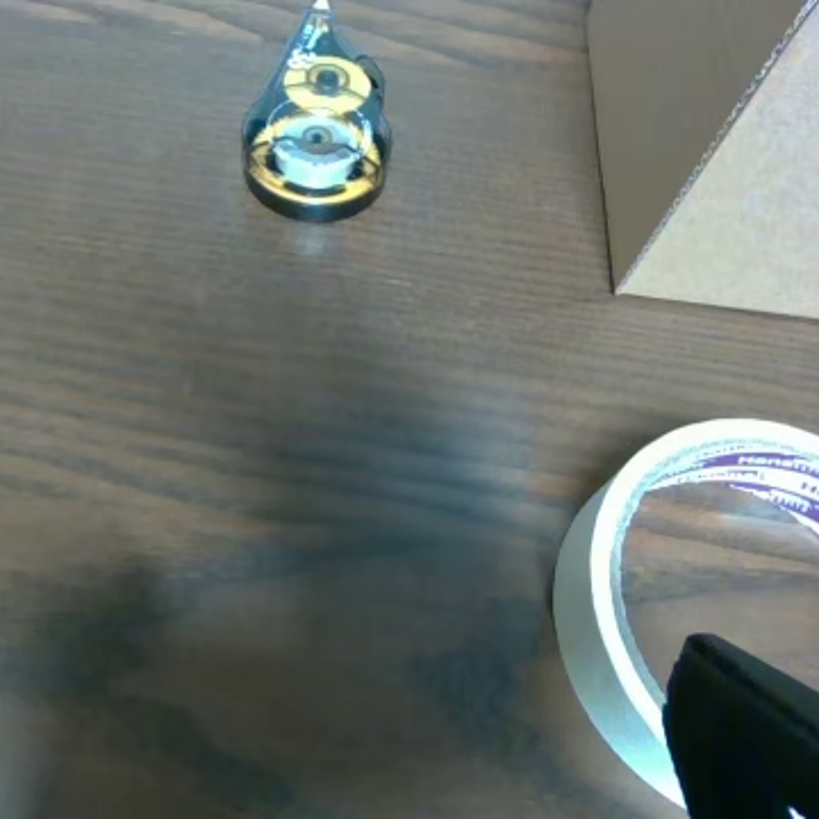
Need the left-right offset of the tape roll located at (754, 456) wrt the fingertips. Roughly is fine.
Right 0.11 m.
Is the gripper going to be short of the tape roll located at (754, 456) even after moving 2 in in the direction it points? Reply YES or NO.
YES.
